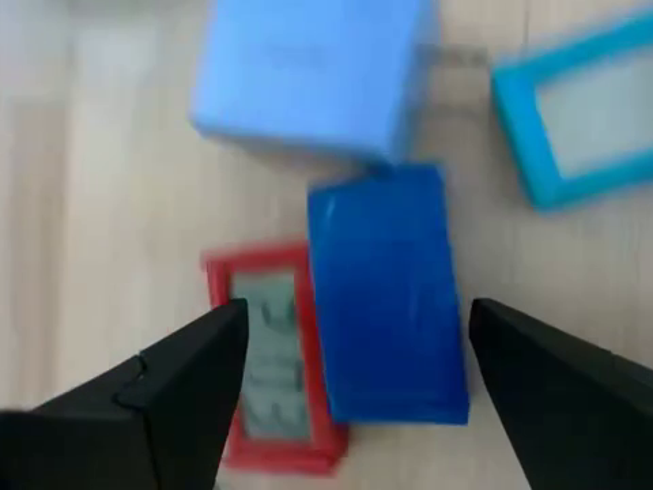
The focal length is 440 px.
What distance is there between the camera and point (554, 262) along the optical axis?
0.371 feet

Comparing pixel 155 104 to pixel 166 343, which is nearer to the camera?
pixel 166 343

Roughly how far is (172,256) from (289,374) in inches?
2.47

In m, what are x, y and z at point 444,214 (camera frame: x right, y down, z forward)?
(0.029, -0.007, 0.108)

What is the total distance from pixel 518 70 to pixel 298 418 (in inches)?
4.19

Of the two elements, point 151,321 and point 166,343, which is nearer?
point 166,343

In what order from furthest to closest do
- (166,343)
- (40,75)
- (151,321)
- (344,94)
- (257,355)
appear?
(40,75), (151,321), (257,355), (344,94), (166,343)

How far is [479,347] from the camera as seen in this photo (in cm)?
10.4

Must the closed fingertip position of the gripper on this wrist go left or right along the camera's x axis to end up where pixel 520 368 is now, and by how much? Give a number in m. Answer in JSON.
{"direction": "right", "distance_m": 0.027}

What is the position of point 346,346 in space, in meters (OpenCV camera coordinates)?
(0.005, 0.026, 0.115)

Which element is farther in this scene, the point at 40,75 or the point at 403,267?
the point at 40,75

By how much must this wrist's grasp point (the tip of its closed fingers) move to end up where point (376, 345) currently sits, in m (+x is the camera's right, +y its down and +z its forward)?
(0.003, 0.008, 0.003)

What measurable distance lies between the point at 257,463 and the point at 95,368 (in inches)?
3.19

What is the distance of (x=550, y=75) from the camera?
103 millimetres

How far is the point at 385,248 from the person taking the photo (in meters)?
0.112

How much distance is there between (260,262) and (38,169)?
119 millimetres

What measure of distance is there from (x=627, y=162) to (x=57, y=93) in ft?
0.651

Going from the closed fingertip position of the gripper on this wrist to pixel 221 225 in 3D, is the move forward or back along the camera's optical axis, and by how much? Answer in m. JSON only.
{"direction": "forward", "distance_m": 0.039}

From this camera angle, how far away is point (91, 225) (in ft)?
0.557

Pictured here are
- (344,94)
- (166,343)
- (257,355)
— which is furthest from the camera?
(257,355)

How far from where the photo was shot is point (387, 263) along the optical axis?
0.367 feet

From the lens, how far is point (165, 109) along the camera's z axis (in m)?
0.158

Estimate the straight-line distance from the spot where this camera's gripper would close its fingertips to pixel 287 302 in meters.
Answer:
0.027

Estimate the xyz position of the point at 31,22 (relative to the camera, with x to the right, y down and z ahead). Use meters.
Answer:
(-0.124, -0.094, 0.184)

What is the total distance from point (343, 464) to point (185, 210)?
9.7 centimetres

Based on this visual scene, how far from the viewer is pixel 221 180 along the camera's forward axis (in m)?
0.149

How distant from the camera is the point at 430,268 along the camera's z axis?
108 mm
